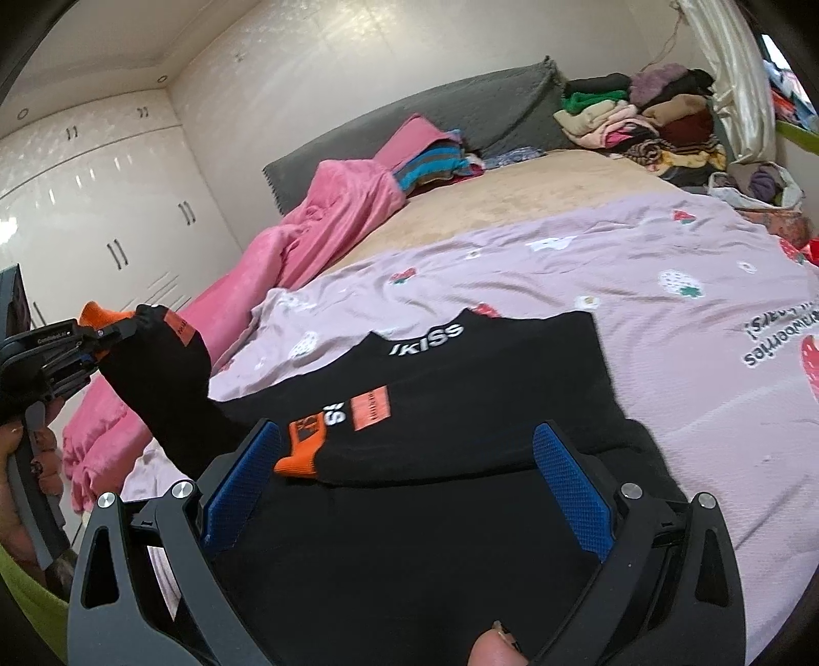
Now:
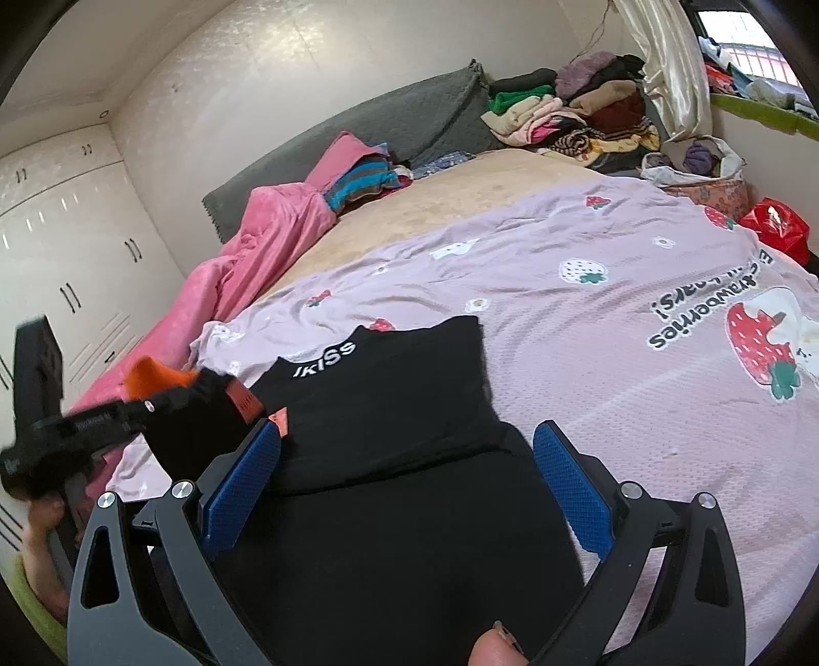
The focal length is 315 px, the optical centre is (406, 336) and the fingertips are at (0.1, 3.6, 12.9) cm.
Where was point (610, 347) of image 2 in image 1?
[714, 359]
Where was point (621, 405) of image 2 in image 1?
[726, 413]
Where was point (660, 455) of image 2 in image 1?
[756, 461]
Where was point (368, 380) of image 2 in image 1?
[479, 366]
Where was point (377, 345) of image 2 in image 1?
[487, 330]
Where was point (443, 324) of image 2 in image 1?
[558, 317]
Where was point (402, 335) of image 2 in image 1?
[513, 323]
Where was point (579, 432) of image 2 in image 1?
[693, 435]
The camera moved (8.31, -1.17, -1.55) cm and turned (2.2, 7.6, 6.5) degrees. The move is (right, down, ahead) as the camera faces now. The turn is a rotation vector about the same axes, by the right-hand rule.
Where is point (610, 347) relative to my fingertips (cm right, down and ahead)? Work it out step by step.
Match in image 1: (714, 359)
Lens distortion: too large to triangulate
Depth ≈ 24.2 cm
Right of the camera ≈ 18.5 cm
Down from the camera ≈ 0.9 cm
From the fingertips = (right, down, depth) - fingertips = (18.5, 0.9, 24.2) - (0.1, 3.6, 12.9) = (18.4, -2.7, 11.3) cm
Is that point where the fingertips would close? no
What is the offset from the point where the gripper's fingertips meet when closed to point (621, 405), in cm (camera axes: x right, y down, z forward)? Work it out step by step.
Match in image 1: (726, 413)
Lens distortion: too large to triangulate
Depth ≈ 19.6 cm
Right of the camera ≈ 16.4 cm
Down from the camera ≈ 5.3 cm
From the fingertips = (right, down, depth) - fingertips = (16.4, 5.3, 19.6) - (0.1, 3.6, 12.9) = (16.3, 1.7, 6.7) cm
Is that point where the fingertips would close? no
